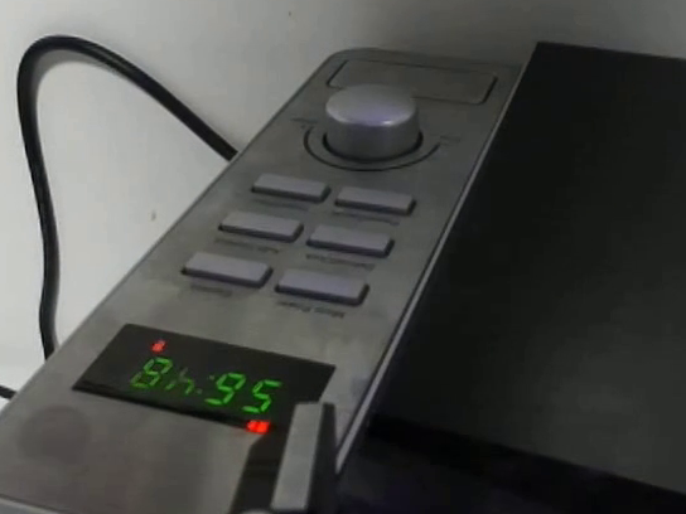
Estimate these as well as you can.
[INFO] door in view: Yes
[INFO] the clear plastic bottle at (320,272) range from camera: No clear plastic bottle visible
